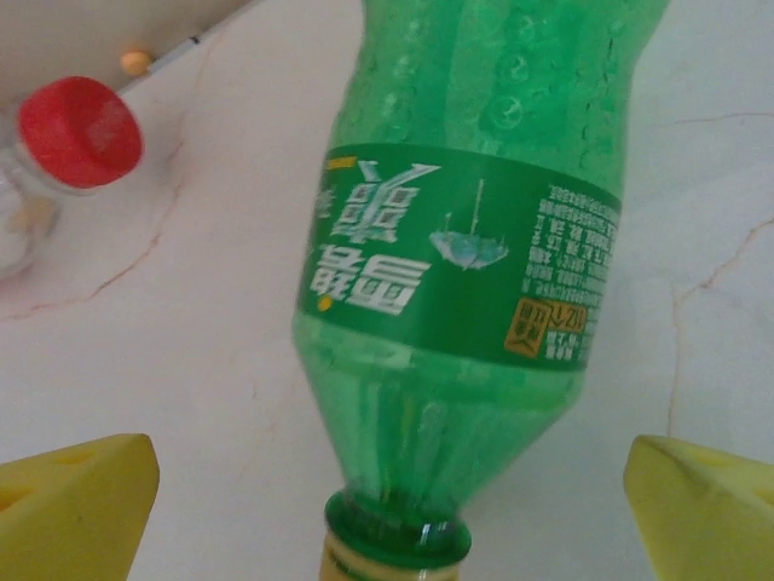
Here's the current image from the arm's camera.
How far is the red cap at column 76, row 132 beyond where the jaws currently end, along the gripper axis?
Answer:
approximately 2.6 in
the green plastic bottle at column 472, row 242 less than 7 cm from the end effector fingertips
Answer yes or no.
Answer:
yes
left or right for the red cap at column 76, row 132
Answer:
left
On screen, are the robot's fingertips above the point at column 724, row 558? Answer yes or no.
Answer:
yes
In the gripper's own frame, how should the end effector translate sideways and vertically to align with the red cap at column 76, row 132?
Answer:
3.4 in to the left; 2.1 in up
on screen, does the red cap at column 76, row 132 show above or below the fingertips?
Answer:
above
